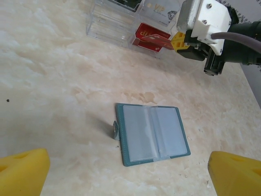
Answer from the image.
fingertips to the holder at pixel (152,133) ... 20.2 centimeters
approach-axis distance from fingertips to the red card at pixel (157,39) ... 31.6 centimeters
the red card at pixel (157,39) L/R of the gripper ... Right
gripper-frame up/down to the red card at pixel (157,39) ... Up 3.5 centimeters
